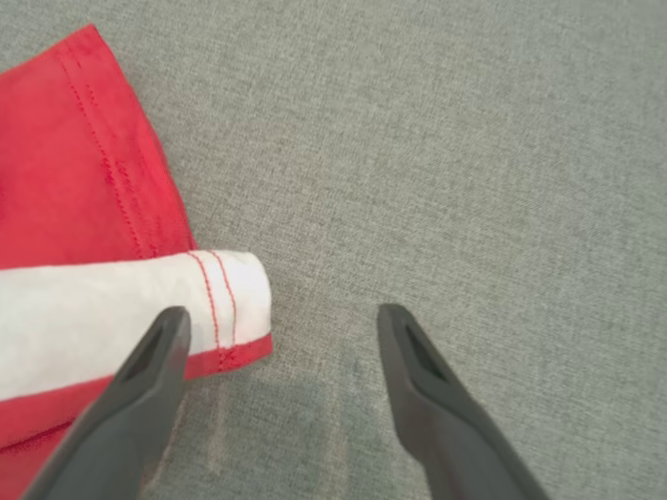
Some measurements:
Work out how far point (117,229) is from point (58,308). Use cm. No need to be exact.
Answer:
Roughly 4 cm.
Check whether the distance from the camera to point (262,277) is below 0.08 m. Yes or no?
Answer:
No
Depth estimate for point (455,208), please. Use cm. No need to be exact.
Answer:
Roughly 19 cm.
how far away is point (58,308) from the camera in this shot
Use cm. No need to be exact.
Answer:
About 10 cm from the camera.
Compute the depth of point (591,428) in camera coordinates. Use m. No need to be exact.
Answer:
It's about 0.18 m away.
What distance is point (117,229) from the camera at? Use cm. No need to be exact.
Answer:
Close to 14 cm.
